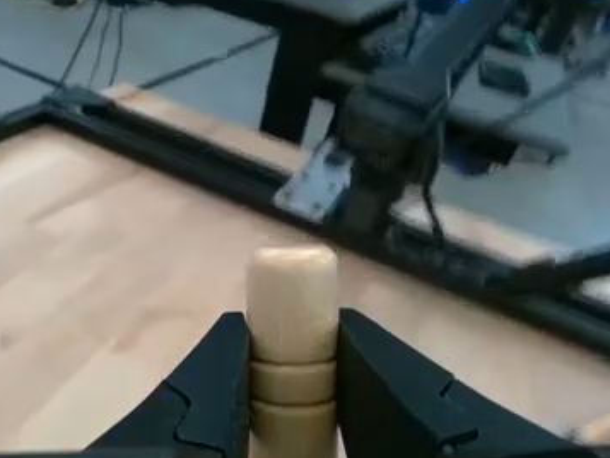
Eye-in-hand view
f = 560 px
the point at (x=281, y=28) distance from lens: 33.3 in
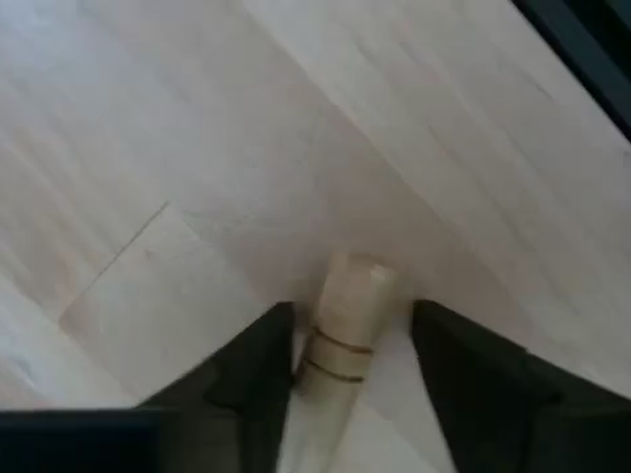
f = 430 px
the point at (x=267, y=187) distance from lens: 3.9 in
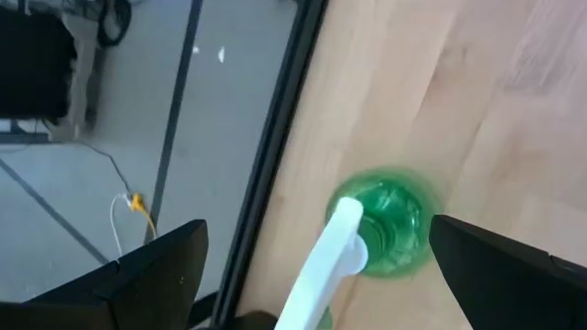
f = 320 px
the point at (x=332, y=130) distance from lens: 12.0 in
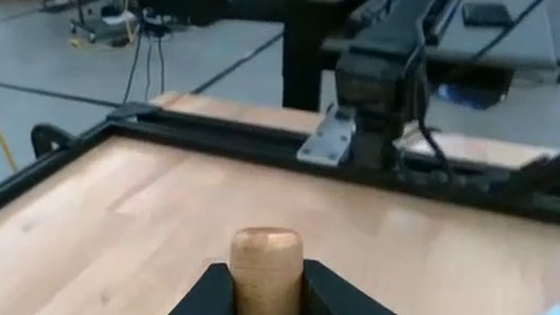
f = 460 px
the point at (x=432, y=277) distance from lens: 16.3 in
